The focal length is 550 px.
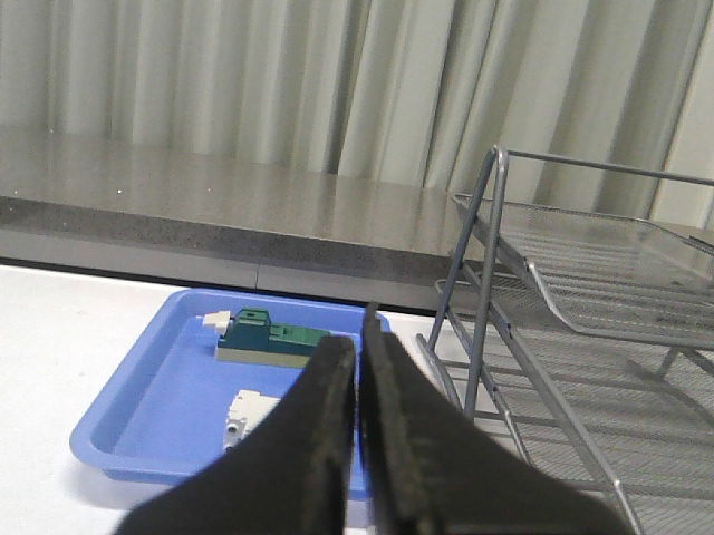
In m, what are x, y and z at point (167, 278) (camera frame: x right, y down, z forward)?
(-0.260, 0.048, 0.751)

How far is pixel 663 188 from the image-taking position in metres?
1.300

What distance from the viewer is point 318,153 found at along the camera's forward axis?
122.0cm

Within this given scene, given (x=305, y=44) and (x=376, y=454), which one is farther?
(x=305, y=44)

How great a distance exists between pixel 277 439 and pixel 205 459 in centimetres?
39.6

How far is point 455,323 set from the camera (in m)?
0.593

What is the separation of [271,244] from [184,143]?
59.1 centimetres

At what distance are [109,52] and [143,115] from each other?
15.8 centimetres

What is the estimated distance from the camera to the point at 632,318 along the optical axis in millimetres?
424

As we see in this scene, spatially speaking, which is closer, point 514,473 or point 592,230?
point 514,473

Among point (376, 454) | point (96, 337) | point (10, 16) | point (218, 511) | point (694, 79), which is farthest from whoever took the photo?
point (694, 79)

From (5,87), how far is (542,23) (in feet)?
3.780

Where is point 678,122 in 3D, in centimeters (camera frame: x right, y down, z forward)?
(71.9, -27.1, 123.7)

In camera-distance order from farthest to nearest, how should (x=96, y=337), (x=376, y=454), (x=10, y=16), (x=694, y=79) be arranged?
(x=694, y=79) → (x=10, y=16) → (x=96, y=337) → (x=376, y=454)

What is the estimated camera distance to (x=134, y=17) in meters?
1.124

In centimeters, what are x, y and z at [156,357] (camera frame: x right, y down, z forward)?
(-19.6, 11.2, 53.7)

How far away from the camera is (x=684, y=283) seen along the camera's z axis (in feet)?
1.750

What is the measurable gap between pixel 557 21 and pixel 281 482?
1.298 meters

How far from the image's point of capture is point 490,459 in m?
0.067

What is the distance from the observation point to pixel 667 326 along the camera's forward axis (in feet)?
1.359

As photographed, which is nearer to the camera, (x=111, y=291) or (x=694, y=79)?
(x=111, y=291)

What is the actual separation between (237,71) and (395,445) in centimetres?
119.7

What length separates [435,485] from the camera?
6.1 centimetres
